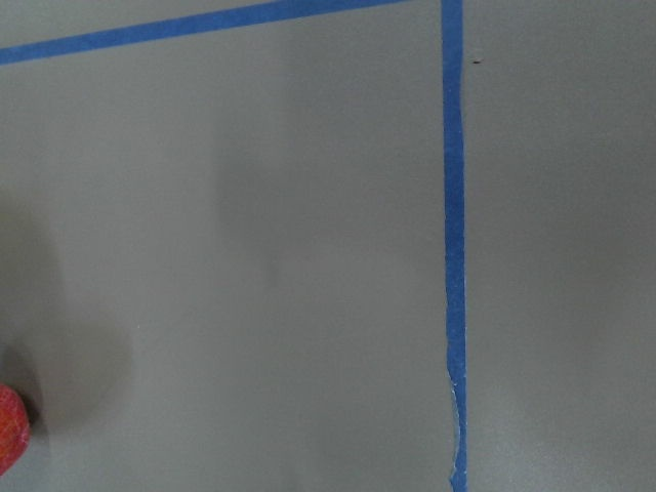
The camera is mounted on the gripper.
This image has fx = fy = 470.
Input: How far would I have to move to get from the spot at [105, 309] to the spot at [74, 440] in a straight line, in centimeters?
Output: 10.1
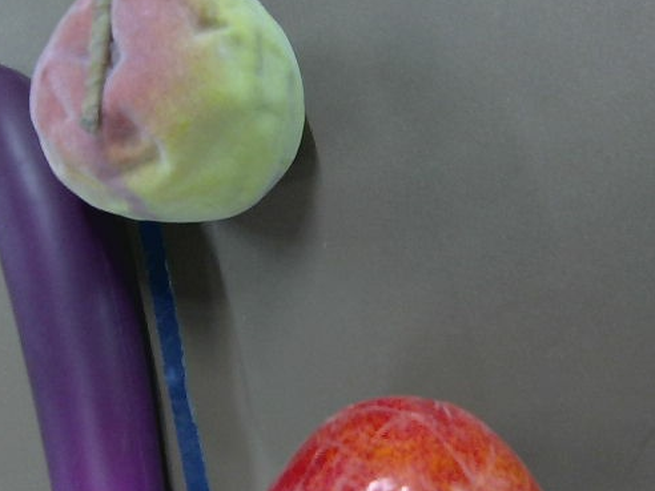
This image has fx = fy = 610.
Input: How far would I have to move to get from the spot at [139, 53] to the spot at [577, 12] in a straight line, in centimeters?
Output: 13.7
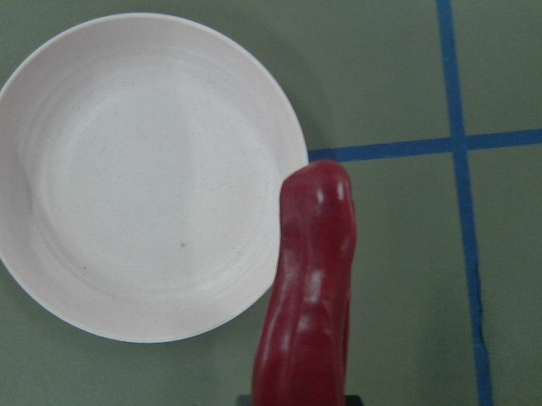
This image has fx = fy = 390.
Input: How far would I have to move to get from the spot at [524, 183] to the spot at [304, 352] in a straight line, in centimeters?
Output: 22.3
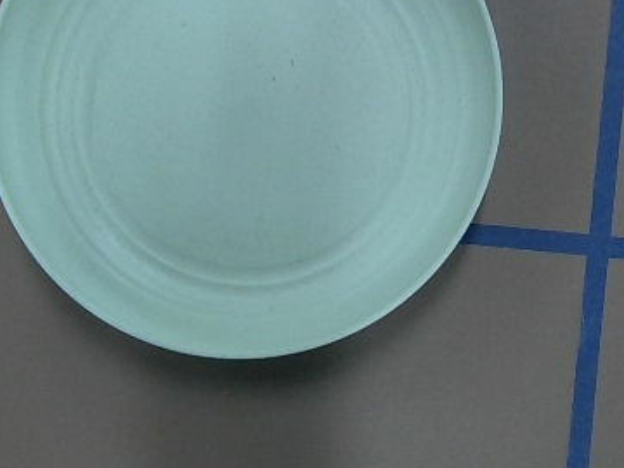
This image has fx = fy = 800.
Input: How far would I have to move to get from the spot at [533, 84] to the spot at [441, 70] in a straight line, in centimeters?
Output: 4.6
